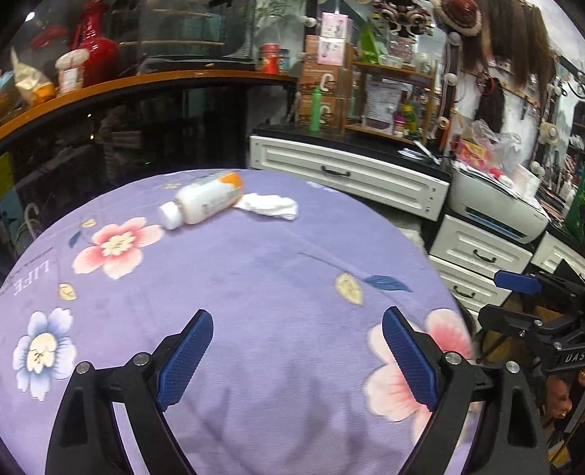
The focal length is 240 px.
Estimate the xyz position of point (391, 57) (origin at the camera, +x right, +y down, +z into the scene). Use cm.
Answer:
(40.6, -75.7, 70.5)

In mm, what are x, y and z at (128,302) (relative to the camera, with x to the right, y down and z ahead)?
(-188, 72, 214)

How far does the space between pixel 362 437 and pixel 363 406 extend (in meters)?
0.028

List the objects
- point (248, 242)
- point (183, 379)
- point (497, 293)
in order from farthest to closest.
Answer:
1. point (497, 293)
2. point (248, 242)
3. point (183, 379)

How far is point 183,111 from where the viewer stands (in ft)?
5.526

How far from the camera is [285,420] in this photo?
0.454 ft

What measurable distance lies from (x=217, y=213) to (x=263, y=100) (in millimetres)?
1199

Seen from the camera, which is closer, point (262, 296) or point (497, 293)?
point (262, 296)

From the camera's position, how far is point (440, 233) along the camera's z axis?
0.727m

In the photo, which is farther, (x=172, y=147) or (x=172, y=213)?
(x=172, y=147)

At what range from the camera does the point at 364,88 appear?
844 millimetres

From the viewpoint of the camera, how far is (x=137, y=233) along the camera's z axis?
12.65 inches

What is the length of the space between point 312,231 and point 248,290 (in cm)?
14.4

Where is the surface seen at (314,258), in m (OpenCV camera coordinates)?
(0.029, 0.026, 0.299)

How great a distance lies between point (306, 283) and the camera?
0.261 metres

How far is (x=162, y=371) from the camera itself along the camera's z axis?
2.48 inches

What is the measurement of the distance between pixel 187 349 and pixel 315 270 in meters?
0.210

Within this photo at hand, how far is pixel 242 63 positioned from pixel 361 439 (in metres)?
1.188

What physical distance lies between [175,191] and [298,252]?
31.5cm

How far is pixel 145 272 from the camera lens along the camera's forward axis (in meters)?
0.256

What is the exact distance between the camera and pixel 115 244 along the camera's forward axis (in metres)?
0.294

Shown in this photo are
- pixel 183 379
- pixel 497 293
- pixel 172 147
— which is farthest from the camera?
pixel 172 147

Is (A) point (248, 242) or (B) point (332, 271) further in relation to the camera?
(A) point (248, 242)
